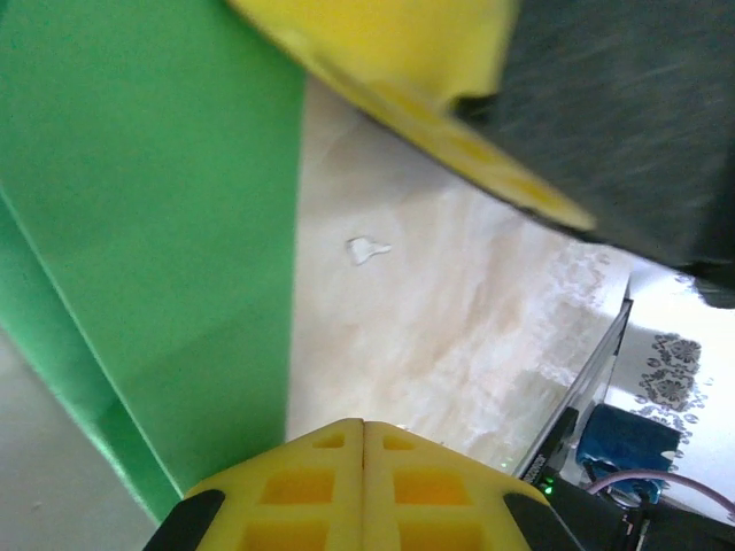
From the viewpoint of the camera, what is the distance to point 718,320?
0.502 metres

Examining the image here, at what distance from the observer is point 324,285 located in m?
0.100

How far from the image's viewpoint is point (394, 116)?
0.067 m

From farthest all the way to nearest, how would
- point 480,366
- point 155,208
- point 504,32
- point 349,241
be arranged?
point 480,366, point 349,241, point 155,208, point 504,32

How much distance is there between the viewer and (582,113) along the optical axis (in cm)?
4.5

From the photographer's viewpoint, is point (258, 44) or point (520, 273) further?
point (520, 273)

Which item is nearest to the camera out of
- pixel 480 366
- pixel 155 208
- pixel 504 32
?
pixel 504 32

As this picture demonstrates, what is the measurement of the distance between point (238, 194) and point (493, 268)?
123mm

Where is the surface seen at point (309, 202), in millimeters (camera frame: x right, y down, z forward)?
(-10, -15, 89)

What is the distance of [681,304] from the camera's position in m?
0.520

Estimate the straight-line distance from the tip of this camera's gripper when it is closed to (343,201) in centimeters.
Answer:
5.1

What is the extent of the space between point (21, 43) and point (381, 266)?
8.3 centimetres

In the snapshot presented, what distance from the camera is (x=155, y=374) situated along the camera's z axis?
0.071 m

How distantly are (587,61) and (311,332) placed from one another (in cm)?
7.5

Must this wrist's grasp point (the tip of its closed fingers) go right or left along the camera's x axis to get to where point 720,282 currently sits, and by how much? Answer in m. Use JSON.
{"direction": "right", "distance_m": 0.050}

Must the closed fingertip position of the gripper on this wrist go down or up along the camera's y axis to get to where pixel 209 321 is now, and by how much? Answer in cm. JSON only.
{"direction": "up", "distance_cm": 2.7}

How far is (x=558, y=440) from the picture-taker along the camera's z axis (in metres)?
0.376

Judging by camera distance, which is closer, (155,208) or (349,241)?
(155,208)

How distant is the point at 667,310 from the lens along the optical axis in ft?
1.748

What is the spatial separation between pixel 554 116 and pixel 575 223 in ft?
0.080

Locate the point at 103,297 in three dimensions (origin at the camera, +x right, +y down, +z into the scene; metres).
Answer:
(-0.035, 0.003, 0.062)

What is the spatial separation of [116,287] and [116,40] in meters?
0.032

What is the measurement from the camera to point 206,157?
68 mm

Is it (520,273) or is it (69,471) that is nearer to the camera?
(69,471)

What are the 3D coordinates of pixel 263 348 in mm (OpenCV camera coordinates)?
(-19, 13, 88)

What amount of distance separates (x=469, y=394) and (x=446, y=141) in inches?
6.02

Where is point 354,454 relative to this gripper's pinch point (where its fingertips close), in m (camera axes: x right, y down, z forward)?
(-0.002, -0.005, -0.018)
